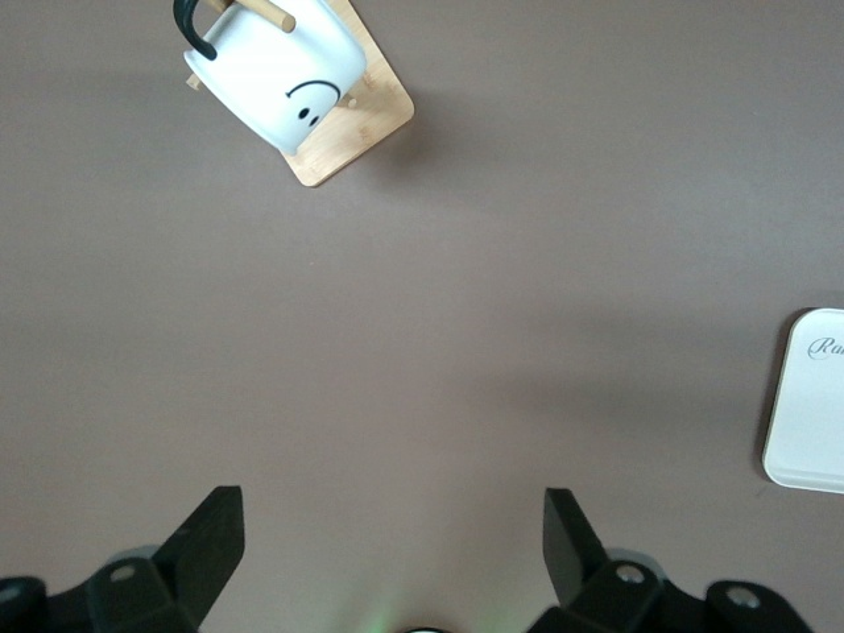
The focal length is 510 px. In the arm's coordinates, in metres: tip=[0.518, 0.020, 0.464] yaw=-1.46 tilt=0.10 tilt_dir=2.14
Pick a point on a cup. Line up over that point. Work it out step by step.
Cup: pixel (280, 79)
Where the gripper would land: (451, 322)
Offset right in the image ≈ -0.089 m
Offset up in the image ≈ 0.191 m
Image right, in the arm's axes = (cos(yaw), sin(yaw)) = (cos(-1.46), sin(-1.46)) = (0.111, -0.994)
Image up, in the arm's axes = (-sin(yaw), cos(yaw)) = (0.994, 0.111)
Move = offset right · image right + offset up · image up = -0.089 · (0.111, -0.994) + 0.191 · (0.994, 0.111) = (0.180, 0.110) m
Target = tip + move = (0.518, 0.020) + (0.180, 0.110) = (0.698, 0.130) m
Distance to move = √(0.180² + 0.110²) = 0.211 m
Lined up before moving (within 0.02 m)? 0.211 ≥ 0.02, so no
